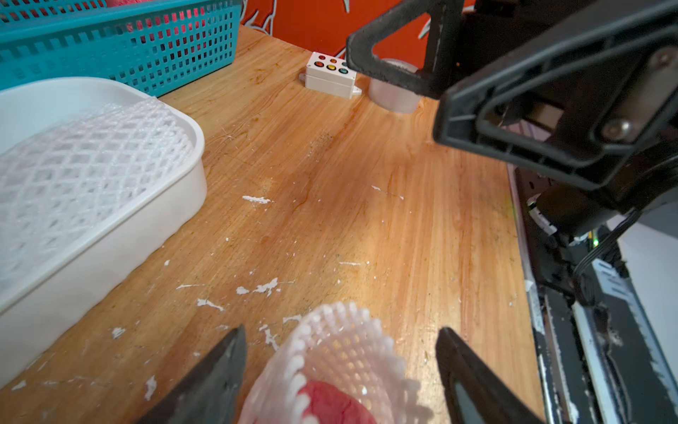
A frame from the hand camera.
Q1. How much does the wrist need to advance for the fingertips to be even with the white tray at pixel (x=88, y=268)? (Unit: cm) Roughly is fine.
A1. 5 centimeters

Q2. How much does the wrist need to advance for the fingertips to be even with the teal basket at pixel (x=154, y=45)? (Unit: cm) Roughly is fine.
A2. 26 centimeters

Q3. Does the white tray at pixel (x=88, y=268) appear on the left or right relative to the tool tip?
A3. left

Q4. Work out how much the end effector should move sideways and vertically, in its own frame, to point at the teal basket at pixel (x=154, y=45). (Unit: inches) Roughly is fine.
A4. left by 9 inches; up by 5 inches

